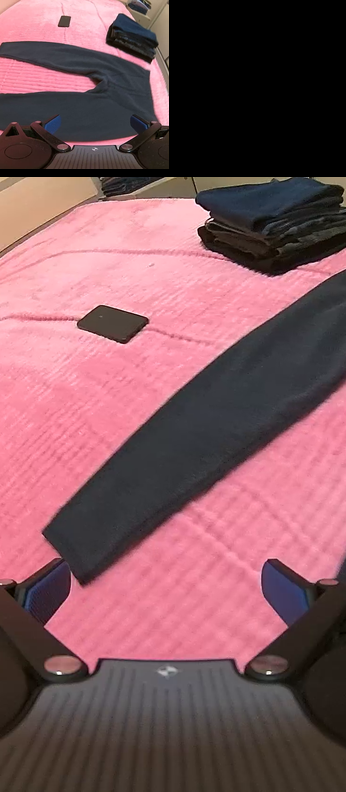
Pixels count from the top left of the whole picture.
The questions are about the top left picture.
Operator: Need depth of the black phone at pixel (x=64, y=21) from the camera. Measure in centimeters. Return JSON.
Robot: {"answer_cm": 68.3}
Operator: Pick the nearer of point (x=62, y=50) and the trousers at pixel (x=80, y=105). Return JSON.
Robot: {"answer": "trousers at pixel (x=80, y=105)"}
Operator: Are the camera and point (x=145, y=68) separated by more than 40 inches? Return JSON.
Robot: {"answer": false}
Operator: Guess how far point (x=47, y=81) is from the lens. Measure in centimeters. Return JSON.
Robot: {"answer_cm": 43.5}
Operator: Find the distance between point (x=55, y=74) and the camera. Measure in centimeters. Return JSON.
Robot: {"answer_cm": 45.7}
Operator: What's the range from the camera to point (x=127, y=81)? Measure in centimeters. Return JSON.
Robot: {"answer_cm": 52.3}
